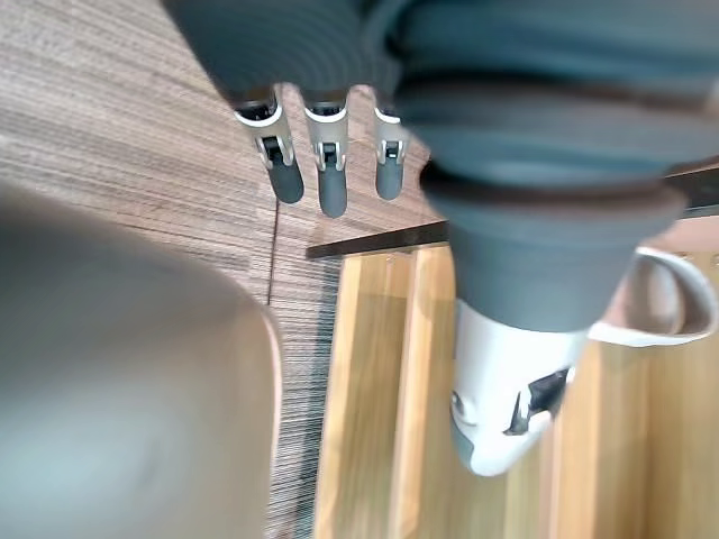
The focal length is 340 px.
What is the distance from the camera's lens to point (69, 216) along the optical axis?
18.7 cm

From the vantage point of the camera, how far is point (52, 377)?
91 mm

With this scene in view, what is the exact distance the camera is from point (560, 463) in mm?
255

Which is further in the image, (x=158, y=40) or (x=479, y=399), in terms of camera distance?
(x=158, y=40)

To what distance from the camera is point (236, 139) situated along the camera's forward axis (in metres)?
0.53

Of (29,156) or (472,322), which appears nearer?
(472,322)

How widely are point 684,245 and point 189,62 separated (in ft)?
2.08

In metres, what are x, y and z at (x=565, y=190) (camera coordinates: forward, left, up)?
(0.053, -0.031, 0.014)

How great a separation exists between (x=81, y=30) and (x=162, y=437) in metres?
0.55

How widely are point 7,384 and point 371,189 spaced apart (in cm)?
65.5

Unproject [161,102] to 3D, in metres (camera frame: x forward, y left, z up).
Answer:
(0.470, 0.289, 0.244)

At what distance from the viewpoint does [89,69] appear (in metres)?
0.42

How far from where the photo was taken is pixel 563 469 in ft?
0.83

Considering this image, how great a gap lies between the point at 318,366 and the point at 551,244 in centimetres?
58.3

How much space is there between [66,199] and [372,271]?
40.3cm

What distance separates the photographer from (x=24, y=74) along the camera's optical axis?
1.261ft

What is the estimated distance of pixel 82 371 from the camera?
0.11 metres

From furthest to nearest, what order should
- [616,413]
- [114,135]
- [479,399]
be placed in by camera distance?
1. [114,135]
2. [616,413]
3. [479,399]

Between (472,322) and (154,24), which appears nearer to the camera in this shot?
(472,322)

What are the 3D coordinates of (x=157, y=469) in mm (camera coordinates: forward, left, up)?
(96, 60, -54)

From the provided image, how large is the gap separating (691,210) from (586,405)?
161 mm

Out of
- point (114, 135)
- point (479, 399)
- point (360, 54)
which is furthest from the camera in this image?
point (114, 135)

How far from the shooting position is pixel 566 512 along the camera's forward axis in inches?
9.89
